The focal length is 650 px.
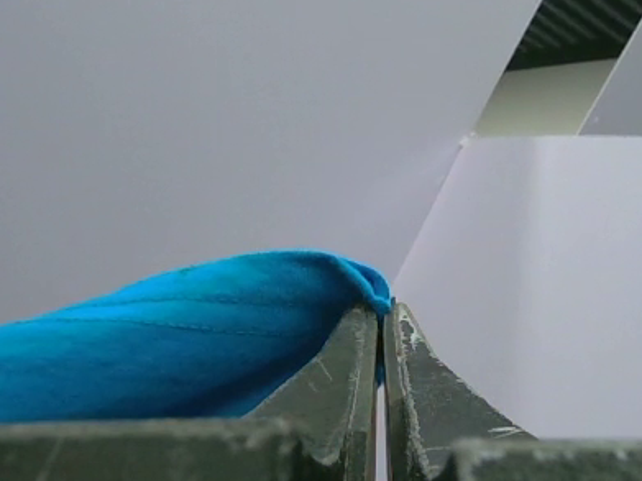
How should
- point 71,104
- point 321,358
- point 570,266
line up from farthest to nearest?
point 71,104 > point 570,266 > point 321,358

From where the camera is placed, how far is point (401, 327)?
12.2 centimetres

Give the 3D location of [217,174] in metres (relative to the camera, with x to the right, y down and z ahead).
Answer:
(-0.105, -0.067, 0.678)

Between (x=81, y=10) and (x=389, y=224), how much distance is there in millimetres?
374

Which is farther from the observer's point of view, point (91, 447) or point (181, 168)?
point (181, 168)

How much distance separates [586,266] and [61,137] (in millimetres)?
495

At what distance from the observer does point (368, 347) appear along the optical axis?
0.112 meters

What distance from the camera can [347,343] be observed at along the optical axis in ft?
0.368

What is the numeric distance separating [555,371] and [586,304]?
0.056 m

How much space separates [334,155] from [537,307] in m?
0.286

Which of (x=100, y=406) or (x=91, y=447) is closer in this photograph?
(x=91, y=447)

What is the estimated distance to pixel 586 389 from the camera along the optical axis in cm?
43.2

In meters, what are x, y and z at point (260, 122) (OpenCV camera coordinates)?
(-0.062, -0.122, 0.677)

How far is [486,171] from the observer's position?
0.693 meters

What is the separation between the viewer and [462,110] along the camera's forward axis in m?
0.720

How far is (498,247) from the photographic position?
1.988 feet

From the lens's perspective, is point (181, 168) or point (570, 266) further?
point (181, 168)

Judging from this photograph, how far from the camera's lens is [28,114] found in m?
0.632

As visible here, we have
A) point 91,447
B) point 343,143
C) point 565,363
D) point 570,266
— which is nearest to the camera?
point 91,447

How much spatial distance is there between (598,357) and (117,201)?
471 mm

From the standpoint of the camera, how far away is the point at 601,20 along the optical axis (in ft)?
9.672

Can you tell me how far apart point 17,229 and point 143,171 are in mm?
129

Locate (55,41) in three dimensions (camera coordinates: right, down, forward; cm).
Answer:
(-24.7, -18.5, 62.6)
